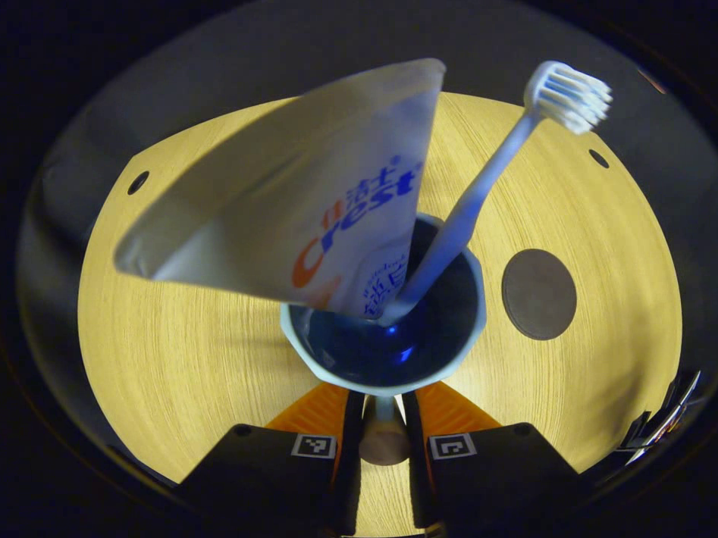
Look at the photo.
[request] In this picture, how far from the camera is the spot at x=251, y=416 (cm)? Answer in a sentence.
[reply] The spot at x=251, y=416 has a depth from the camera of 17 centimetres.
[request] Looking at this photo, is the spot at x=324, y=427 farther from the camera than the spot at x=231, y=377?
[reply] No
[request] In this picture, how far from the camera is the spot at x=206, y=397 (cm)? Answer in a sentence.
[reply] Measured from the camera, the spot at x=206, y=397 is 18 centimetres away.
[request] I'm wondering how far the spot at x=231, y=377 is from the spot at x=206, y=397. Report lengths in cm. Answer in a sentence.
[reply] From the spot at x=206, y=397 to the spot at x=231, y=377 it is 5 centimetres.
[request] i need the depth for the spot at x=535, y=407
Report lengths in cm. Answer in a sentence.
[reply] The depth of the spot at x=535, y=407 is 16 centimetres.
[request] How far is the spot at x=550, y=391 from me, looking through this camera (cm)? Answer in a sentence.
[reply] From the viewpoint of this photo, the spot at x=550, y=391 is 16 centimetres away.
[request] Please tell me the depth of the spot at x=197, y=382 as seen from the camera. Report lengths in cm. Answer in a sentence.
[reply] The z-distance from the camera to the spot at x=197, y=382 is 18 centimetres.
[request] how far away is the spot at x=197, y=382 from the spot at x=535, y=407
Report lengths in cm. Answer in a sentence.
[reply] The actual distance between the spot at x=535, y=407 and the spot at x=197, y=382 is close to 35 centimetres.
